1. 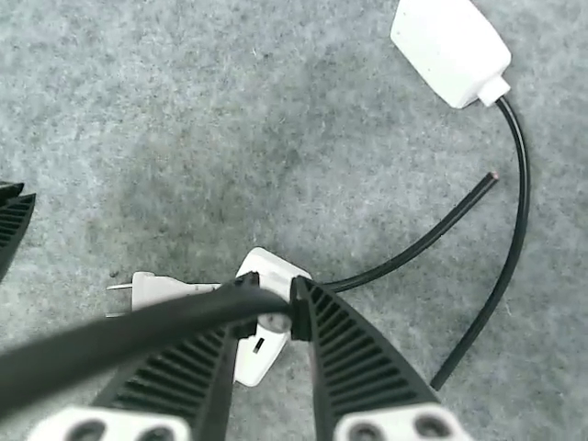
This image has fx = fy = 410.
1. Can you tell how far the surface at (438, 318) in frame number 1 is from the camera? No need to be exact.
17 centimeters
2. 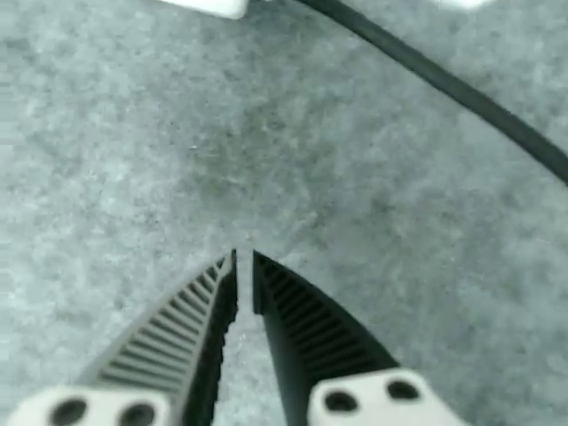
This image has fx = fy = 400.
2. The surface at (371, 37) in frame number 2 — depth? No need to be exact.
12 centimeters
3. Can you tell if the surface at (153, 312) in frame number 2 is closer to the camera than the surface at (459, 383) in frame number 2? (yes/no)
yes
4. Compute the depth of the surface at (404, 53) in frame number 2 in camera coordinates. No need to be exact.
12 centimeters
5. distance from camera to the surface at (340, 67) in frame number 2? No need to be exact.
12 centimeters
